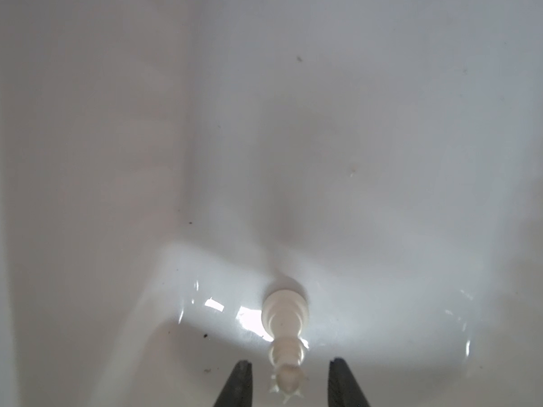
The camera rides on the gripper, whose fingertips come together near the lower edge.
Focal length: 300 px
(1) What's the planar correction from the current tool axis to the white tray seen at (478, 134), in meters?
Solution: right by 0.073 m, then up by 0.059 m
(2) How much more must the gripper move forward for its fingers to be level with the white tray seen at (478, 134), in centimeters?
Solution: 5.4 cm
